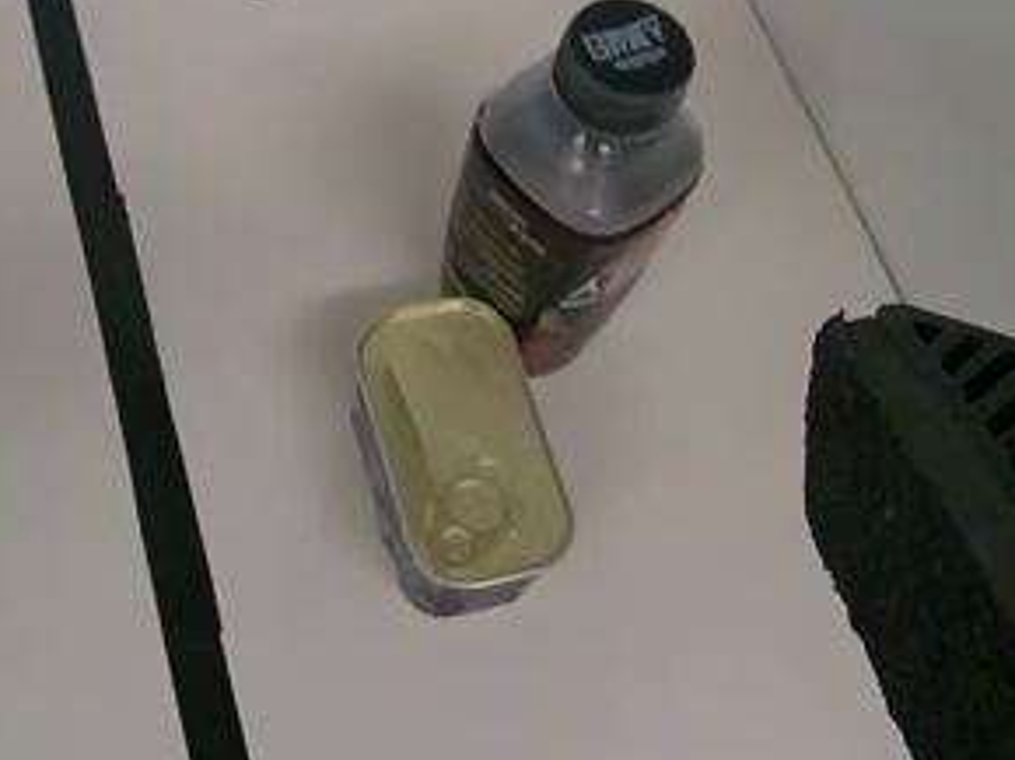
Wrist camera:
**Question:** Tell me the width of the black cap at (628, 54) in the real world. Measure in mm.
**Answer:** 39

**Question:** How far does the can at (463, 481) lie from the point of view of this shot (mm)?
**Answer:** 455

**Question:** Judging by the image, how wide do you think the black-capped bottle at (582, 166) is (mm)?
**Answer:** 69

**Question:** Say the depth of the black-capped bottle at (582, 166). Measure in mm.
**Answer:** 421

